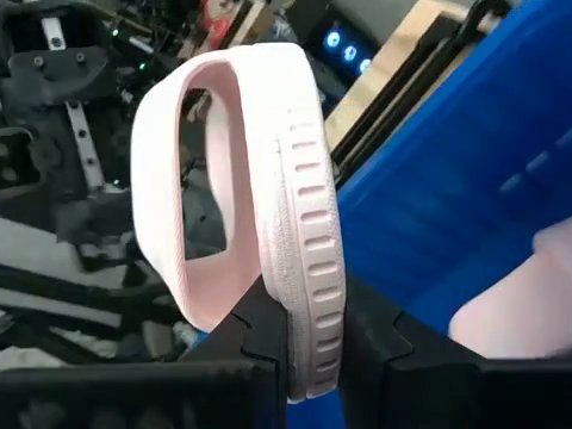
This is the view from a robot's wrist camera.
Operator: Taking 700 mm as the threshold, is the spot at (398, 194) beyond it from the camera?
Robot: no
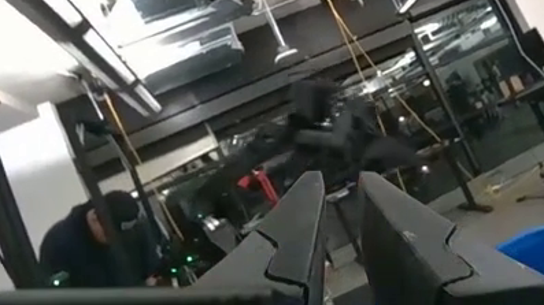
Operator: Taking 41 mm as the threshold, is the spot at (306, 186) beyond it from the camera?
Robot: yes
